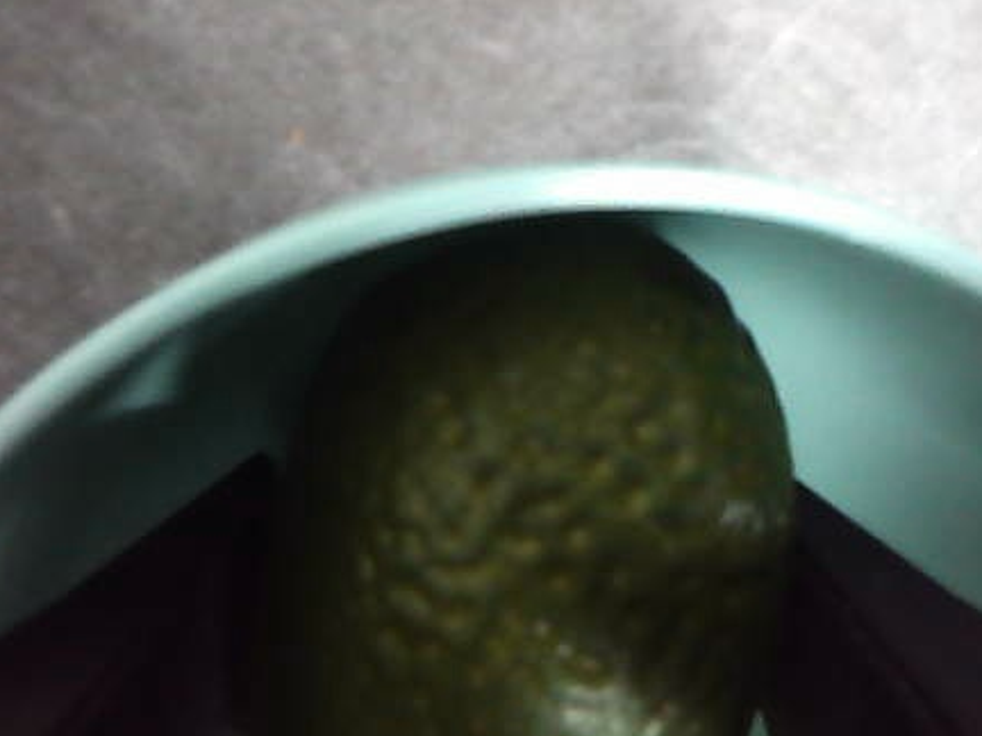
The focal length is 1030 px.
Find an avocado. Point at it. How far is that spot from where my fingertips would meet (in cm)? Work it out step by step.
Where the fingertips would meet: at (511, 475), depth: about 12.3 cm
Avocado: at (535, 494), depth: about 7.7 cm
Ahead = object depth - fingertip depth = 7.7 - 12.3 = -4.6 cm
Right of the fingertips: about 0.1 cm
Down from the fingertips: about -1.0 cm
Distance = sqrt(ahead^2 + right^2 + down^2) = sqrt((-4.6)^2 + 0.1^2 + (-1.0)^2) = 4.7 cm
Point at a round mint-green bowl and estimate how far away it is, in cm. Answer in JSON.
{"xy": [953, 414], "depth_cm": 14.0}
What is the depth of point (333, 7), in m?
0.127
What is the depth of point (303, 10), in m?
0.127
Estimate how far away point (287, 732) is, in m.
0.085
